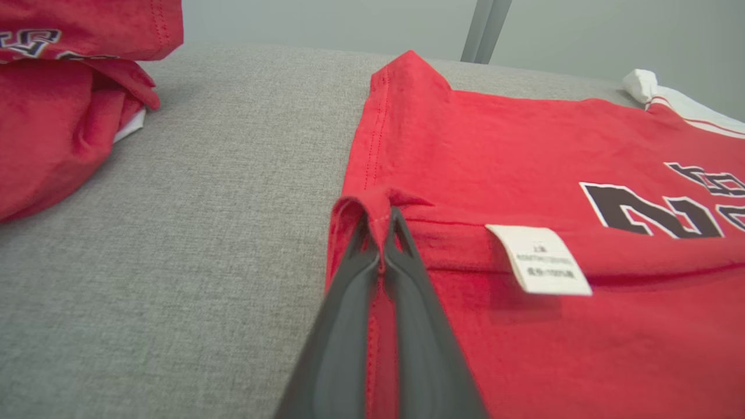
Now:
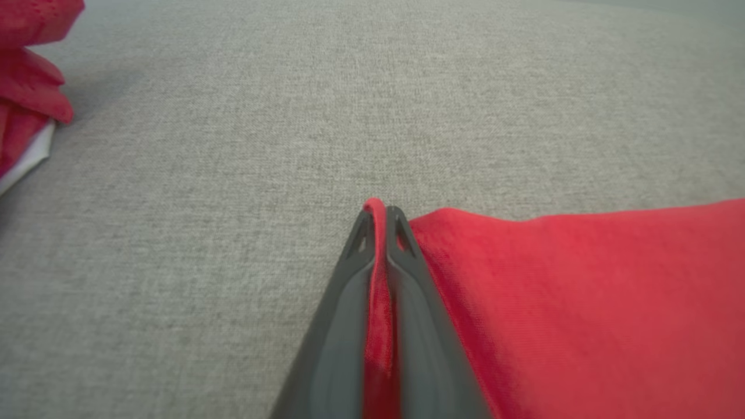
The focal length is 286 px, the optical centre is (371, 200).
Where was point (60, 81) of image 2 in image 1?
[153, 85]
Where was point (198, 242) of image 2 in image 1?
[240, 176]
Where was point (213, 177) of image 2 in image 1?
[250, 146]
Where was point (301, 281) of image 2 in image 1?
[300, 198]
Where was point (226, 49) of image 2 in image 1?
[260, 78]
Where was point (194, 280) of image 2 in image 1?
[237, 193]
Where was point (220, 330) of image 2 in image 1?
[251, 216]
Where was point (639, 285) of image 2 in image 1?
[497, 214]
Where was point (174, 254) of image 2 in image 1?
[226, 180]
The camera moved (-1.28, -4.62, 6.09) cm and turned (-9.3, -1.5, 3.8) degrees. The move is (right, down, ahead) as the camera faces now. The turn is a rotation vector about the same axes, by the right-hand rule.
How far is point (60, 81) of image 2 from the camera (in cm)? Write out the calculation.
Match in image 1: (153, 85)
Lens distortion: too large to triangulate
Depth ≈ 11.9 cm
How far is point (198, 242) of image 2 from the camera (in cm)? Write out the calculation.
Match in image 1: (240, 176)
Lens distortion: small
Corrected for the turn = (240, 176) rotated by (9.3, 1.5, -3.8) degrees = (243, 138)
Disparity in y = 138 - 242 = -104 px
Pixels from centre = 138 - 200 = -62 px
Depth = (focal length × move down - pixels from centre × move ahead) / disparity = (286 × (-4.62) - (-62) × 6.09) / (-104) = (-1321.32 - (-377.58)) / (-104) = -943.74 / (-104) = 9.1 cm
